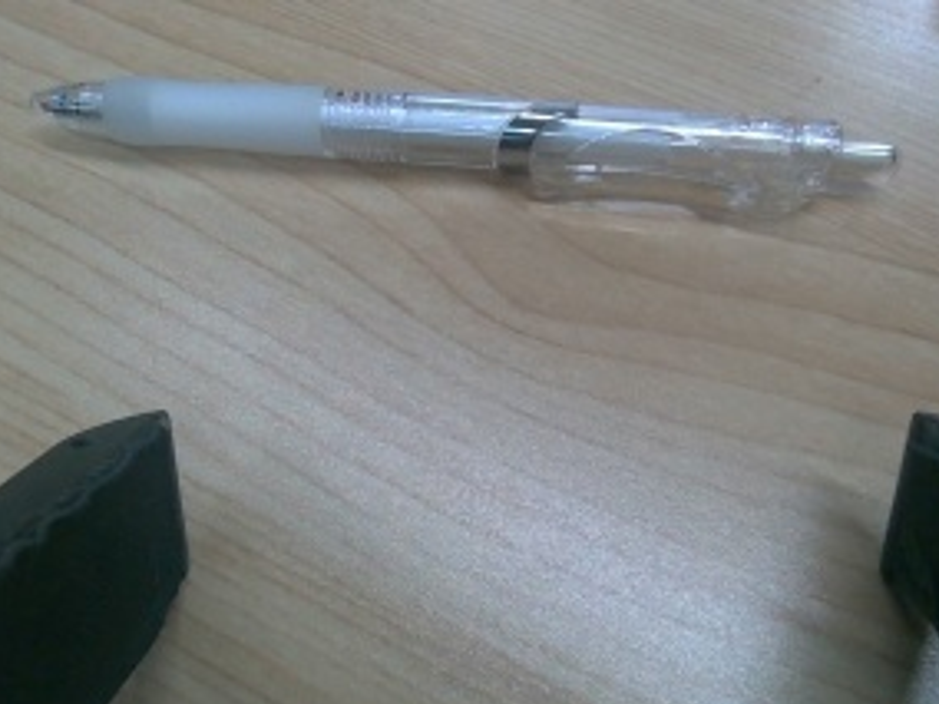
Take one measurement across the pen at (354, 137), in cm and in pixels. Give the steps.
Physical span ≈ 14.5 cm
Edges: (46, 115), (871, 174)
Span in the image = √((871 − 46)² + (174 − 115)²) = 827 px
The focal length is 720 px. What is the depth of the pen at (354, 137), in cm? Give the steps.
Depth = focal length × physical span / span in the image = 720 × 14.5 / 827 = 12.6 cm
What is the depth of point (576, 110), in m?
0.12
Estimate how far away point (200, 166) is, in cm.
12.9
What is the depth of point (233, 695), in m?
0.09
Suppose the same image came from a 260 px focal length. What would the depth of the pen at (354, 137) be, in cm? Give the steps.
Depth = focal length × physical span / span in the image = 260 × 14.5 / 827 = 4.6 cm
